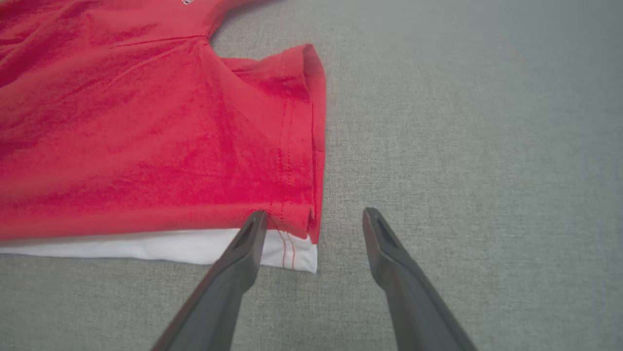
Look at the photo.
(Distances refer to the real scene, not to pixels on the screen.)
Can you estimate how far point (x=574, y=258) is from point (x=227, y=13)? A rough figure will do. 28 cm
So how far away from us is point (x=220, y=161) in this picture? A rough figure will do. 14 cm
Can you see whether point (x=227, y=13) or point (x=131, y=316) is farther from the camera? Point (x=227, y=13)
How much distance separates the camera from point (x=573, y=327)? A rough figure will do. 10 cm
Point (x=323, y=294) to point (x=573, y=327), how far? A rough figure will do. 12 cm
